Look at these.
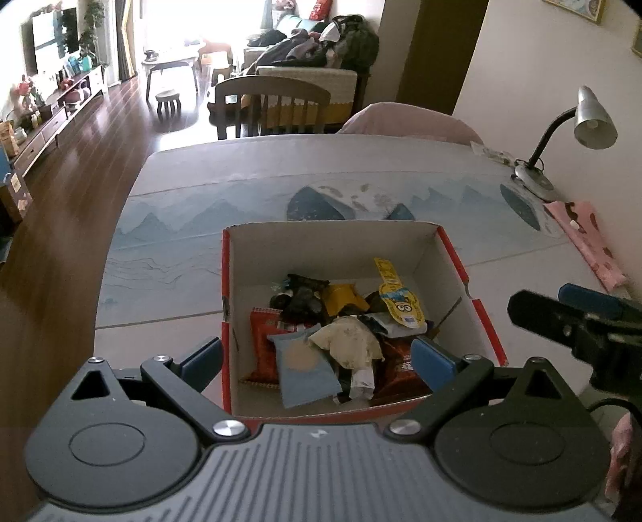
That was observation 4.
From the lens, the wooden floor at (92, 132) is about 86.5 inches away.
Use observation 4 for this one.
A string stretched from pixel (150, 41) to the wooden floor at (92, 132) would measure 83.0 inches.
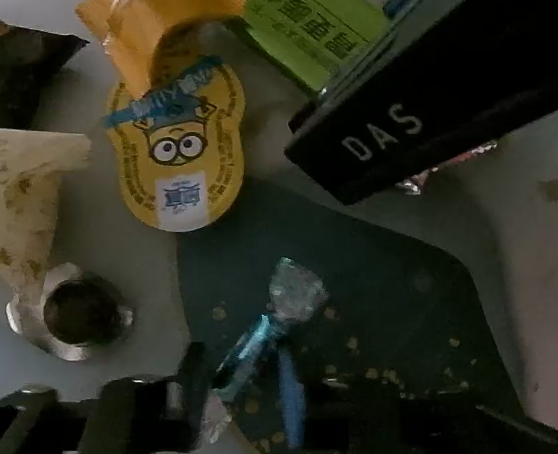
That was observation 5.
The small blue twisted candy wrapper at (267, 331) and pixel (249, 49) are 4.4 inches apart.
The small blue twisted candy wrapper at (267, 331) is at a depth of 6.9 inches.
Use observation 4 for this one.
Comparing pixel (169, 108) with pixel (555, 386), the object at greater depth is pixel (169, 108).
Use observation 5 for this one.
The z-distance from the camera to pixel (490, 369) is 6.9 inches.
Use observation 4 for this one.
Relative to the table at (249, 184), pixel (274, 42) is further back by 85.5 inches.
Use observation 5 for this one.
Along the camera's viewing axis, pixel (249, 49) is 7.8 inches out.
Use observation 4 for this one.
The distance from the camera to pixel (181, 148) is 24.9 inches.
